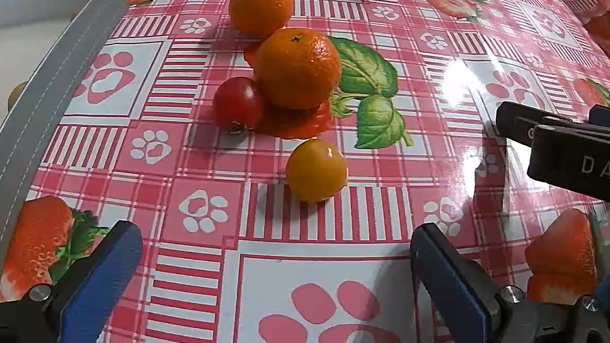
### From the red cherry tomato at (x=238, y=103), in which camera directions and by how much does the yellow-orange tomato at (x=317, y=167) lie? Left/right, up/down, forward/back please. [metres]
0.030 m to the right, 0.024 m down, 0.019 m back.

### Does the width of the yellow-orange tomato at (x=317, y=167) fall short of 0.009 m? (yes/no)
No.

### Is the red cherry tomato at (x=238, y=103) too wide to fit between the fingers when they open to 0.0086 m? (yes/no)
Yes.

